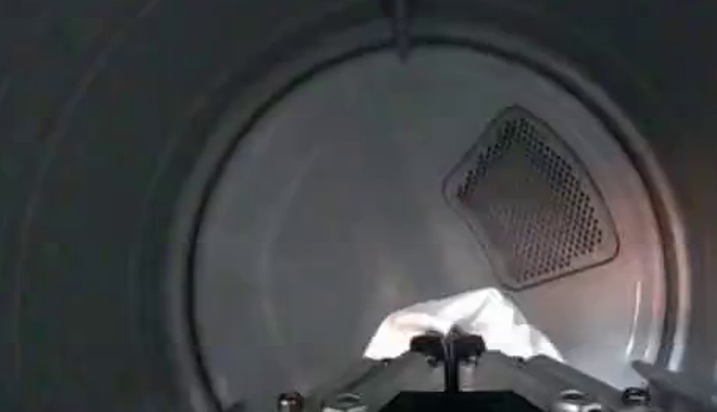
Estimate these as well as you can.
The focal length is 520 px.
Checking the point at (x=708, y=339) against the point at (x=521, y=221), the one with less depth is the point at (x=708, y=339).
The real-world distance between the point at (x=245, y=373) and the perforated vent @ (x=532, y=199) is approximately forty-three centimetres.
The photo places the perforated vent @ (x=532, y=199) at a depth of sixty-seven centimetres.
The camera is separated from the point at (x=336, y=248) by seventy-two centimetres.
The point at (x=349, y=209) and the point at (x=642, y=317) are forty centimetres apart.
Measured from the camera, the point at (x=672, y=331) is sixty centimetres away.
